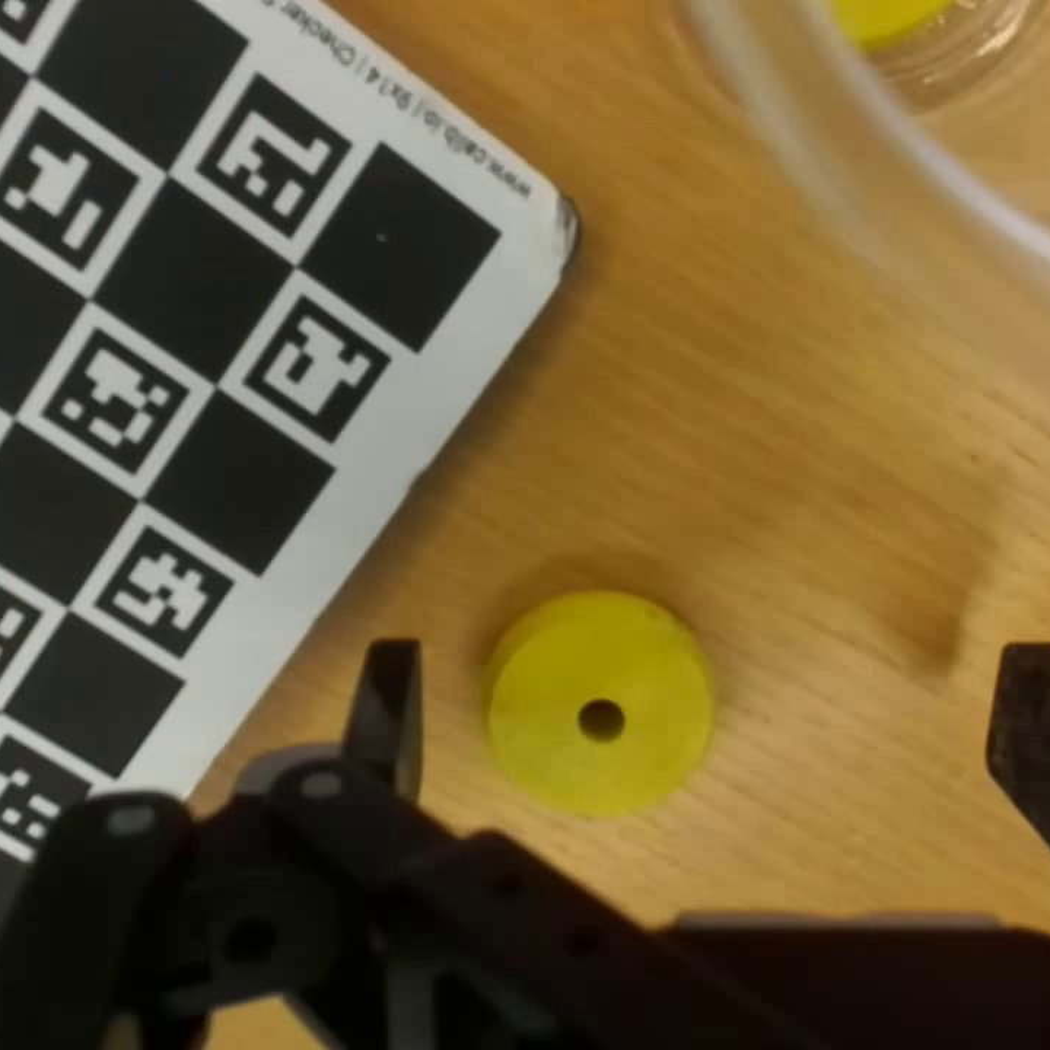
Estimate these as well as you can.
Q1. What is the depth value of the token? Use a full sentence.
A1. Looking through the camera, the token is about 0.170 m away.

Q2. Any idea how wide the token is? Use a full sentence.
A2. Edge to edge, the token spans 0.035 m.

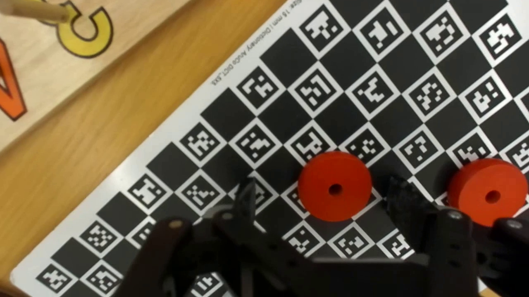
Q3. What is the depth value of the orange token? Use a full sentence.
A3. Looking through the camera, the orange token is about 0.155 m away.

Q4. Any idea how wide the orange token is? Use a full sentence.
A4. Edge to edge, the orange token spans 0.037 m.

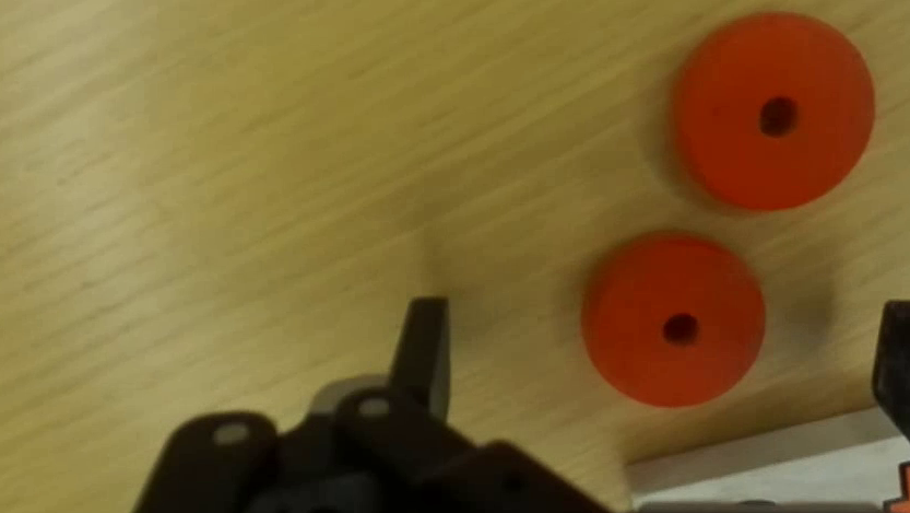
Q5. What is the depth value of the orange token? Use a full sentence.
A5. Looking through the camera, the orange token is about 0.162 m away.

